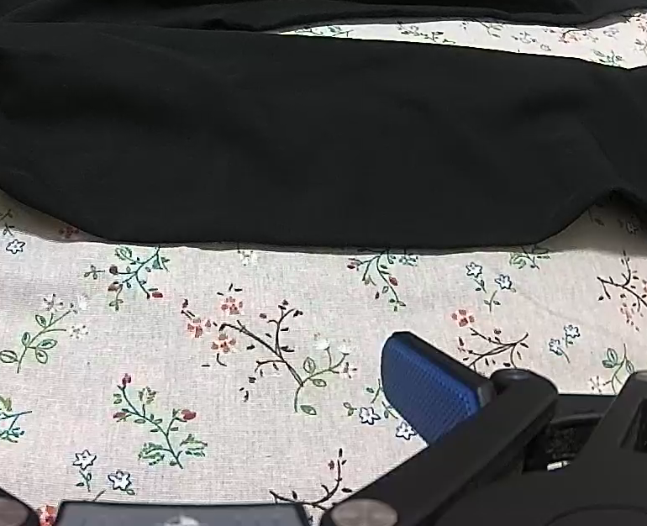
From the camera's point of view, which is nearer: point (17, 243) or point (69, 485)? Point (69, 485).
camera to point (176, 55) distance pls 36.5cm.
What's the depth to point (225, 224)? 31.4cm.
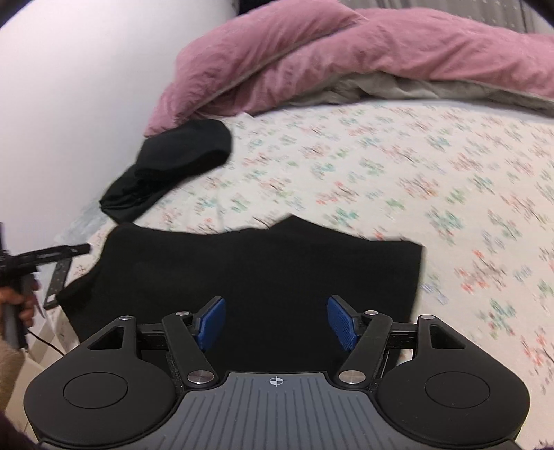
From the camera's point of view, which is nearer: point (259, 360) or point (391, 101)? Point (259, 360).
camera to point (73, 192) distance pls 101.4cm.
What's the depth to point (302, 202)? 34.6cm.
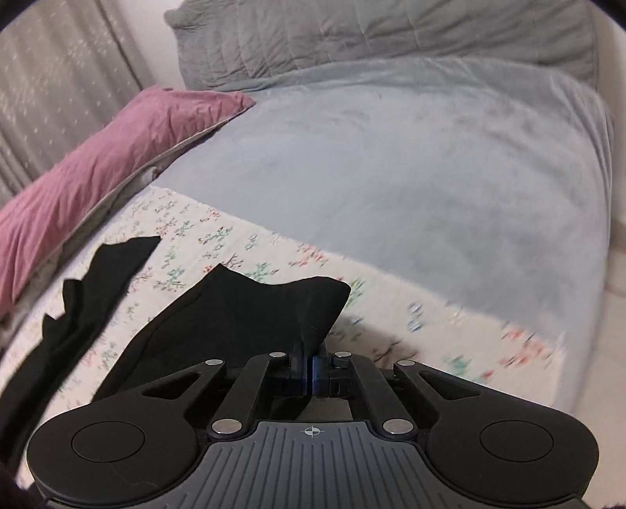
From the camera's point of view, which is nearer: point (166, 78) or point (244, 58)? Point (244, 58).
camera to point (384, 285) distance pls 22.1cm.
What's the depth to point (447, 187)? 27.1cm.
